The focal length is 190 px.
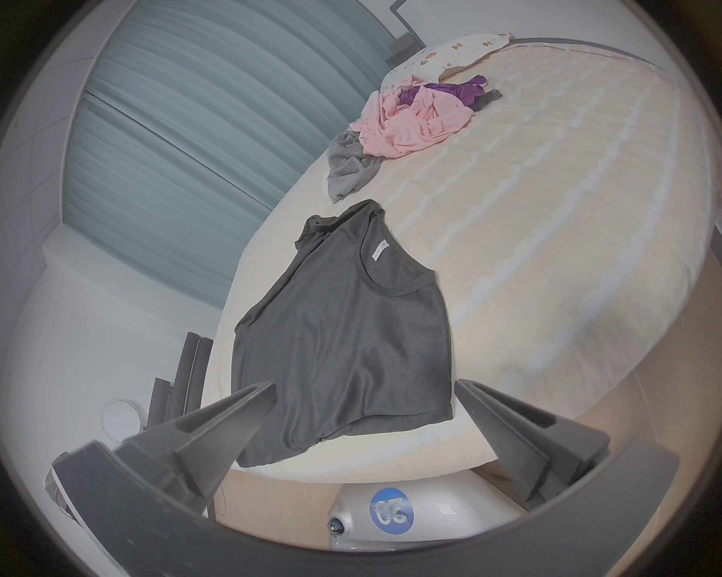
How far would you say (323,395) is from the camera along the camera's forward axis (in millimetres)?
221

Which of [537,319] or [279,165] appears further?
[279,165]

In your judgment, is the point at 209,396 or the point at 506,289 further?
the point at 209,396

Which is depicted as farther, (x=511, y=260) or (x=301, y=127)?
(x=301, y=127)

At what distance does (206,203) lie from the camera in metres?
1.350

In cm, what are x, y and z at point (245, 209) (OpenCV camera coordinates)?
(-102.3, -70.2, 150.6)

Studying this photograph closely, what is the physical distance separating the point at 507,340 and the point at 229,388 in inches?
26.59

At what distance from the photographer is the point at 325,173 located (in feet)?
2.337

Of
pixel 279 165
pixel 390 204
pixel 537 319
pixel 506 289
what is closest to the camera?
pixel 537 319

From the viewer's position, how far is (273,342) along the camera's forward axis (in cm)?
38.7

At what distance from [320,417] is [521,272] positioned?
26.3 centimetres

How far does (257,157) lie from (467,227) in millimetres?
1679

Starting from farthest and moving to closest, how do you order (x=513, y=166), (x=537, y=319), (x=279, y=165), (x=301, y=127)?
(x=279, y=165) > (x=301, y=127) > (x=513, y=166) > (x=537, y=319)

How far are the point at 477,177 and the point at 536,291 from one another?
173 millimetres

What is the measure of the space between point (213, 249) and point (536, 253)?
2314mm

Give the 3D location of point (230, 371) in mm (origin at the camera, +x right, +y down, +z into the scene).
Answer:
(-415, 264, 524)

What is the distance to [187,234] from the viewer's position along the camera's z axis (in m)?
1.478

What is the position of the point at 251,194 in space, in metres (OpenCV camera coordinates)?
(-0.926, -0.801, 1.430)

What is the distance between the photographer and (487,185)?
198mm

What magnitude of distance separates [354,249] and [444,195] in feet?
0.534

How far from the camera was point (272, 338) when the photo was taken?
395 millimetres

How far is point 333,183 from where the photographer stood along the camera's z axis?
460 millimetres

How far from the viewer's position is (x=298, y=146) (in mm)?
1249
